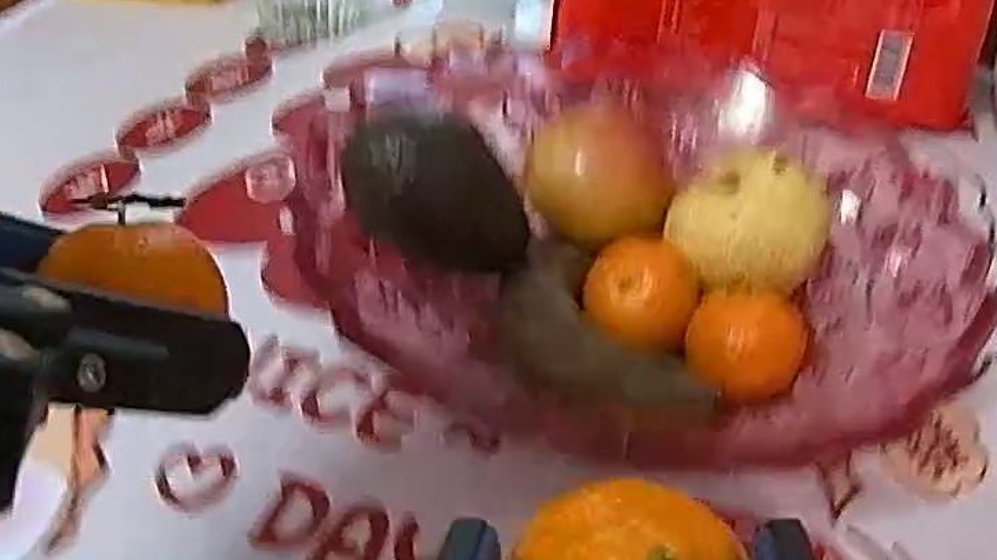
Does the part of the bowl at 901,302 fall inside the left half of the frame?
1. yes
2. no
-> 2
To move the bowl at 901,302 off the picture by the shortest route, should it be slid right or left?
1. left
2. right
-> 2
